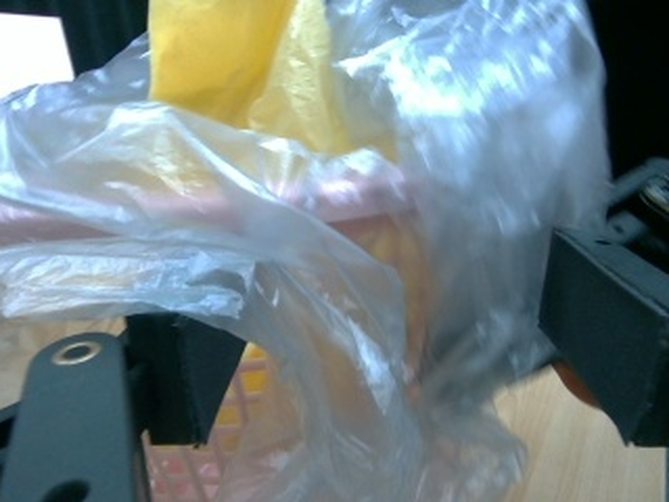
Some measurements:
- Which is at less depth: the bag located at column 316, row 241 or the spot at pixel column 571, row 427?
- the bag located at column 316, row 241
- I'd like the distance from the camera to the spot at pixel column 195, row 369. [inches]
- approximately 3.2 inches
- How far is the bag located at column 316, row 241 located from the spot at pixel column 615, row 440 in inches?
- approximately 14.8 inches
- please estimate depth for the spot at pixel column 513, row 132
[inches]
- approximately 3.9 inches
